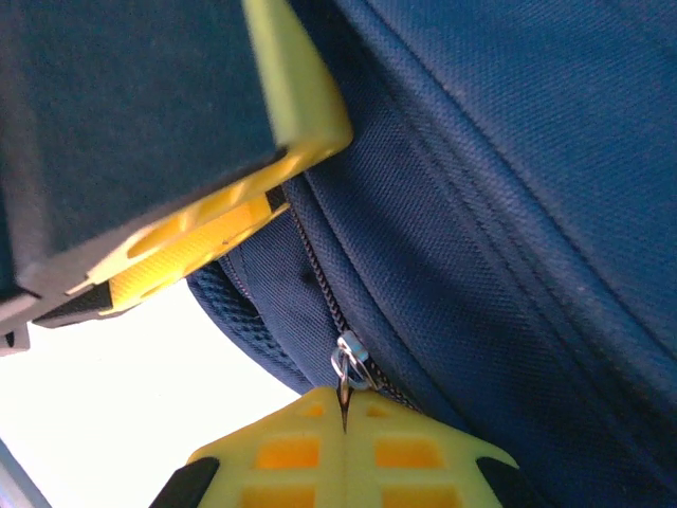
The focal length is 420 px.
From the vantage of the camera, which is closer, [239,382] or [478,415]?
[478,415]

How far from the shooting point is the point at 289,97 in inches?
2.59

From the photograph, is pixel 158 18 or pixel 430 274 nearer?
pixel 158 18

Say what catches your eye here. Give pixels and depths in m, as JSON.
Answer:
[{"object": "table", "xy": [128, 402], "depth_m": 0.231}]

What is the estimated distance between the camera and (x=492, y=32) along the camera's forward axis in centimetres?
6.9

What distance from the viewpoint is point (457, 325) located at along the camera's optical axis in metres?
0.081

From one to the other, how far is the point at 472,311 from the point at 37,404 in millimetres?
281

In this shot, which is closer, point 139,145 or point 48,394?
point 139,145

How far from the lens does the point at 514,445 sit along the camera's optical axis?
0.081m

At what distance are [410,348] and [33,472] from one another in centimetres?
28.1

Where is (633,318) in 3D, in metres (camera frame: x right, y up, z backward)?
(0.045, -0.009, -0.063)

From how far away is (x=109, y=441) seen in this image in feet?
0.764

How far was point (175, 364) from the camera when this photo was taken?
8.80 inches

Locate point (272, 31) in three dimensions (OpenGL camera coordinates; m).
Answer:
(-0.011, 0.037, -0.068)

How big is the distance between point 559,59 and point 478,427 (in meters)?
0.069

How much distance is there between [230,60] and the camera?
0.212ft

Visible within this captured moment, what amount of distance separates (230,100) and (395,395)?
65 millimetres

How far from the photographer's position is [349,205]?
87 mm
